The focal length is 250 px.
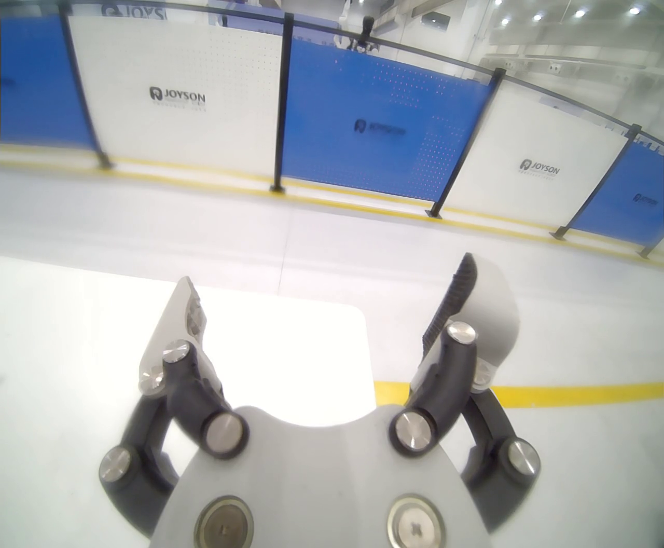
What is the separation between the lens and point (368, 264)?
5.148 ft

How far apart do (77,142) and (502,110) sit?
3.343 metres

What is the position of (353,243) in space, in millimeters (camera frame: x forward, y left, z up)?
(1699, -155, 141)

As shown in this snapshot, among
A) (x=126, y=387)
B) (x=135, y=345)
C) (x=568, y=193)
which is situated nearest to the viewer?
(x=126, y=387)

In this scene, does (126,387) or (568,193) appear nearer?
(126,387)

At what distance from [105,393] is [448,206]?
252.2 centimetres

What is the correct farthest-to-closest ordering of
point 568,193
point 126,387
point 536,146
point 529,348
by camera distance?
point 568,193 > point 536,146 > point 529,348 > point 126,387

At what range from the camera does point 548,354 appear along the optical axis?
129.8cm

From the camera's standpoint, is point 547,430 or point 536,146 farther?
point 536,146

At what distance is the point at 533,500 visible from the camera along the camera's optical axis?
2.694 feet

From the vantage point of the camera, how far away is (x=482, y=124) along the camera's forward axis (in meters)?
1.830

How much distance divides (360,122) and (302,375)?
75.07 inches

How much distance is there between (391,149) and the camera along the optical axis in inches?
76.53

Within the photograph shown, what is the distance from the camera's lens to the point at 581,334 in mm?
1444

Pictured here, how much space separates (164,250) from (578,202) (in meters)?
3.460

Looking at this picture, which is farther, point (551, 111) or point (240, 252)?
point (551, 111)

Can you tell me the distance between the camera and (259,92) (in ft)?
5.528

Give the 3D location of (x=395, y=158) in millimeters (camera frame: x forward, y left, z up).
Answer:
(1990, -521, 851)

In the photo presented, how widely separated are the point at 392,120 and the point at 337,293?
136.9cm

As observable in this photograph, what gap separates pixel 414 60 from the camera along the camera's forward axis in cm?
159.3

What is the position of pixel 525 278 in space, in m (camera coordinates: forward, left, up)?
(1.758, -1.406, -0.100)

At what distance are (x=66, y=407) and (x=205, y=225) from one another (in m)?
1.457

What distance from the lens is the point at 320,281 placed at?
1.400 metres
